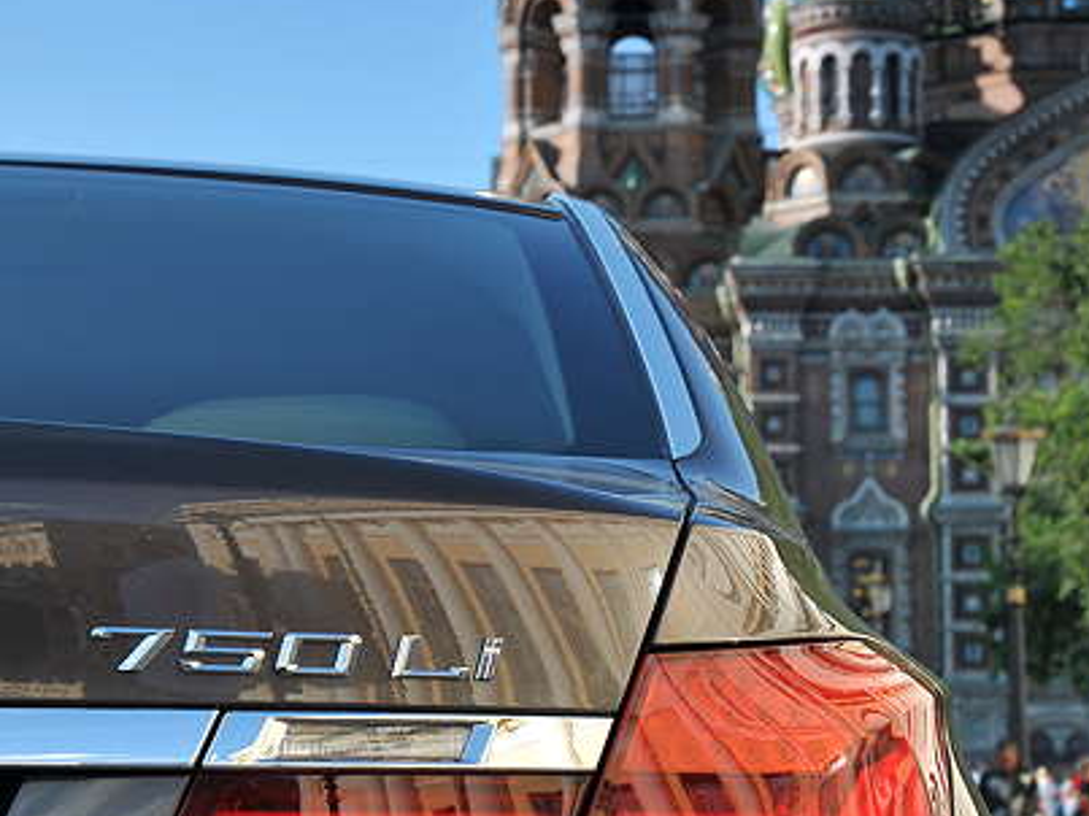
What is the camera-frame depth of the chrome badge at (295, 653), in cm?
179.0
